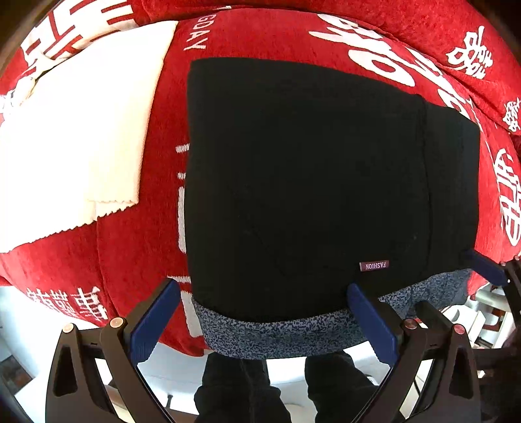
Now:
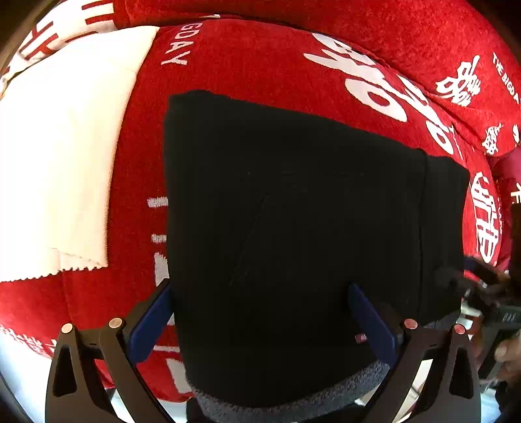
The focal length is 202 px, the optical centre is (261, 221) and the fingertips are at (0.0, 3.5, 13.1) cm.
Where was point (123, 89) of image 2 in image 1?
[153, 71]
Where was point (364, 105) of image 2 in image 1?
[367, 70]
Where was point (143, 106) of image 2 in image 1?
[171, 82]
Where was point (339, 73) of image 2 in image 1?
[343, 45]
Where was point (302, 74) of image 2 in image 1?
[308, 48]
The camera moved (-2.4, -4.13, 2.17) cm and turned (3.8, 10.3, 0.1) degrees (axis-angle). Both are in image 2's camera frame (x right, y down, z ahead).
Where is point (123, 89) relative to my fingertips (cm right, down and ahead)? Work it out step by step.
Same point in image 1: (153, 71)
Lens distortion: too large to triangulate
Depth: about 14.0 cm
Right of the camera: about -14.6 cm
Down from the camera: about -13.9 cm
From the fingertips = (right, down, depth) - fingertips = (-14.6, -13.9, 14.0) - (0.0, 3.5, 13.1) = (-14.6, -17.4, 0.9) cm
If I closed now, would that point be between the fingertips? no
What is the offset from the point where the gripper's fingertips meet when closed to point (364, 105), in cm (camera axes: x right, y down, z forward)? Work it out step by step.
Same point in image 1: (367, 70)
Lens distortion: too large to triangulate
Depth: about 19.7 cm
Right of the camera: about 12.9 cm
Down from the camera: about -14.4 cm
From the fingertips = (right, down, depth) - fingertips = (12.9, -14.4, 19.7) - (0.0, 3.5, 13.1) = (12.9, -17.9, 6.6) cm
If I closed now, would that point be between the fingertips? no
